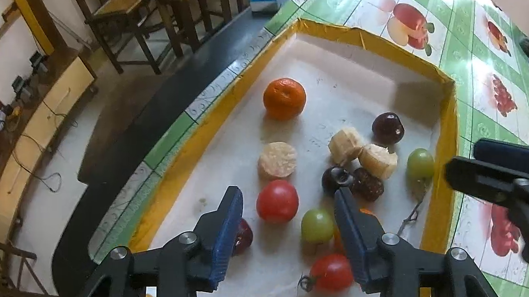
Which piece, right or left, would the tangerine at (284, 94) land in if the picture were sliced top to bottom at a point between the tangerine at (284, 94) and the dark fruit at (388, 130)? Left
From the camera's view, to catch the red fruit at (278, 199) before it topples sideways into the dark fruit at (388, 130), put the support on its right or left side? Right
